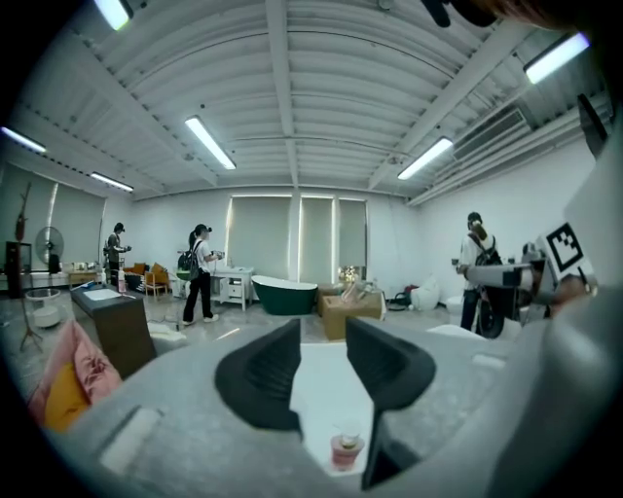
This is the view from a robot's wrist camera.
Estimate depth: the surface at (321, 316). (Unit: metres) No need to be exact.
About 3.08 m.
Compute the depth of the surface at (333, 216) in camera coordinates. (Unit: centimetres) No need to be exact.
About 438 cm.
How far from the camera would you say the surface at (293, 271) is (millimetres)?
About 4090 mm.
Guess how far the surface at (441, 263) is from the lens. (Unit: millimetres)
About 3547 mm.
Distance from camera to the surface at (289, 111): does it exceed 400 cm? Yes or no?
No.
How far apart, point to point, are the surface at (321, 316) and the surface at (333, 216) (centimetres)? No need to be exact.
About 282 cm.
